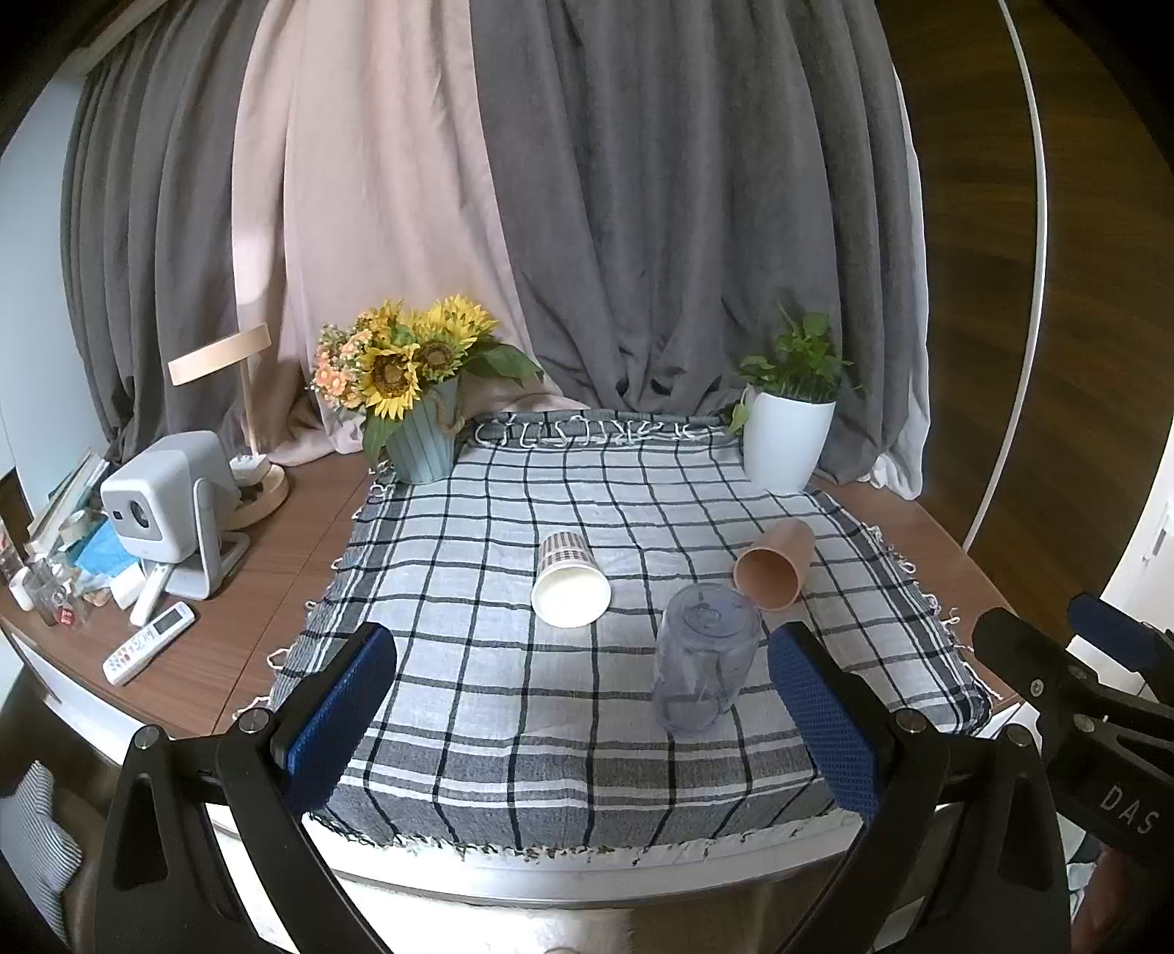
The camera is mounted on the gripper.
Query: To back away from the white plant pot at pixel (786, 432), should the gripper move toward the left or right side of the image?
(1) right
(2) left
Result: 2
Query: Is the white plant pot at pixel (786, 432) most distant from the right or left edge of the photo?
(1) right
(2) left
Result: 2
